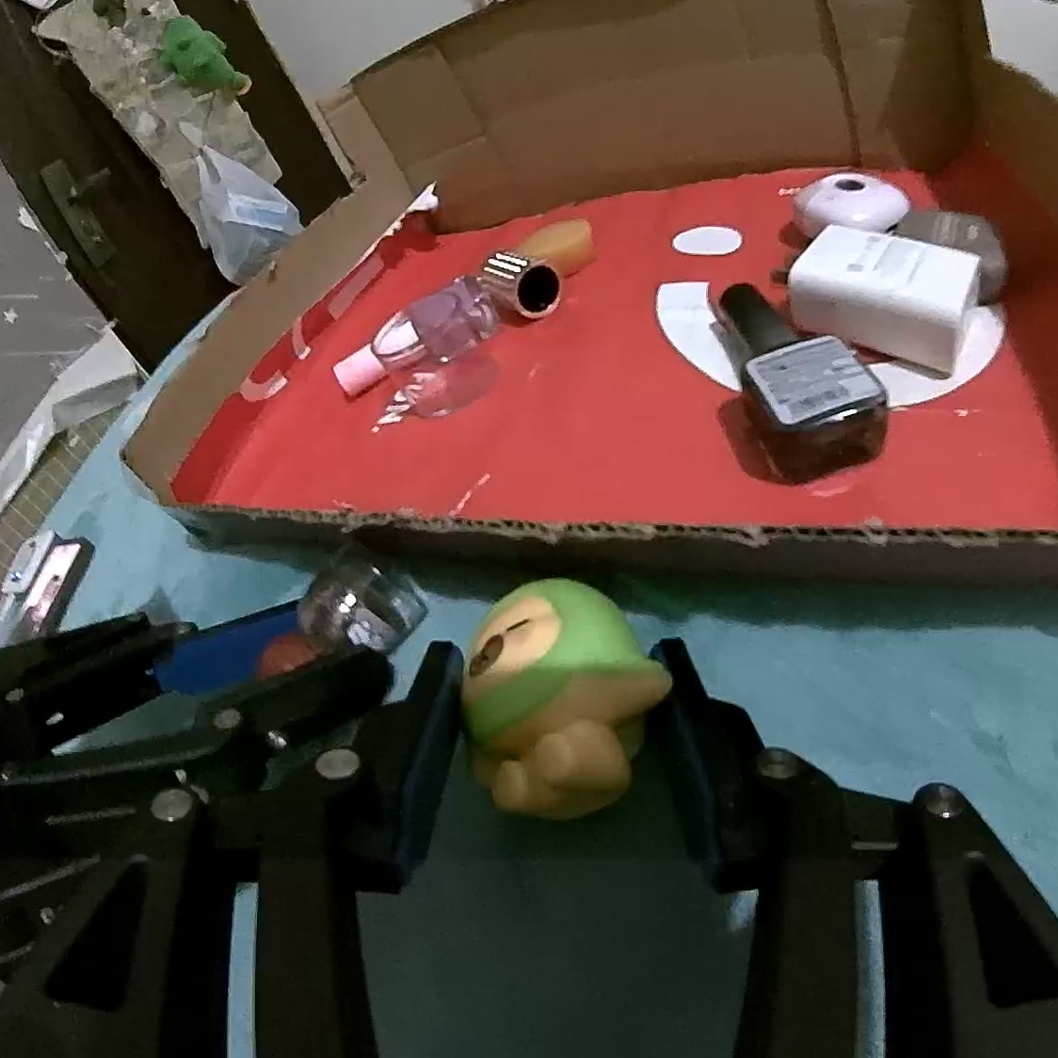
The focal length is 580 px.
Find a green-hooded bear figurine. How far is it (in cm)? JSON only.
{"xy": [559, 687], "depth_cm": 9.1}
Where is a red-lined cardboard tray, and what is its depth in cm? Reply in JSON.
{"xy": [658, 97], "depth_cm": 24.8}
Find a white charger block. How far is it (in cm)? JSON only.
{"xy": [899, 296], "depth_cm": 13.9}
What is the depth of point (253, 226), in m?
0.966
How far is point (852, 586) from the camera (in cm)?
12.2
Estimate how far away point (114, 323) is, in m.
0.801
